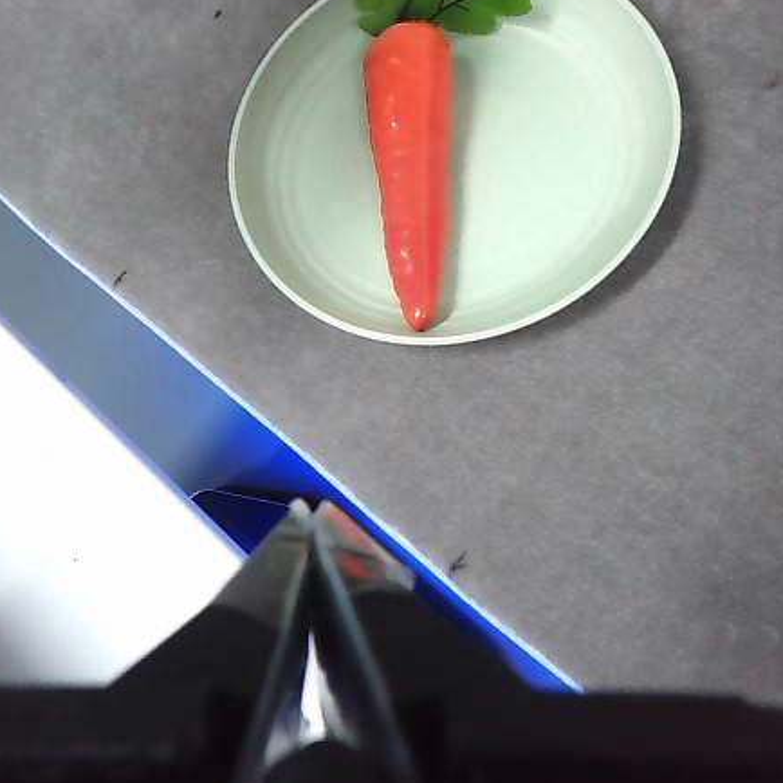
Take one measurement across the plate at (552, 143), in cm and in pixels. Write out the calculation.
True size ≈ 20.0 cm
Edge pixels: (231, 207), (677, 95)
Size in pixels = √((677 - 231)² + (207 - 95)²) = 460 px
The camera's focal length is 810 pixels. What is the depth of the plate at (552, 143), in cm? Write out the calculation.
Depth = focal length · true size / size in pixels = 810 · 20.0 / 460 = 35.2 cm
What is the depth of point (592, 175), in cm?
36.4
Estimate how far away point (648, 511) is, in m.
0.323
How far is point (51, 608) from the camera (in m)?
0.378
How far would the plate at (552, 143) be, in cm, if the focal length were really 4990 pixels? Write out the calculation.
Depth = focal length · true size / size in pixels = 4990 · 20.0 / 460 = 217.0 cm
